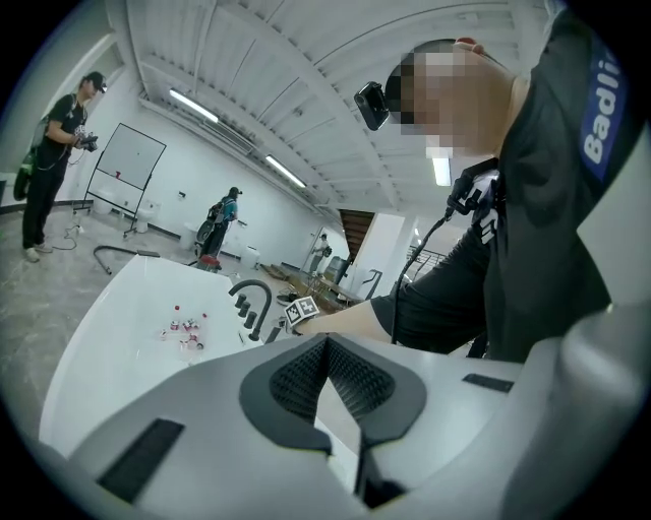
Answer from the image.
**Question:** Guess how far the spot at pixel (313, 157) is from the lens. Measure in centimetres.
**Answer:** 292.9

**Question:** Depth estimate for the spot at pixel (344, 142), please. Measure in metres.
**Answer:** 2.167

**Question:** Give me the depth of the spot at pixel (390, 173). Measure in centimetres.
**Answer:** 240.8

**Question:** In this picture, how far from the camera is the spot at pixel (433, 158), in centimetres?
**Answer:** 133.2

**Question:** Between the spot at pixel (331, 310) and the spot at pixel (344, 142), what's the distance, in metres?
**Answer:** 3.391

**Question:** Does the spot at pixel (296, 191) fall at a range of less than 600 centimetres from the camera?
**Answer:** Yes.

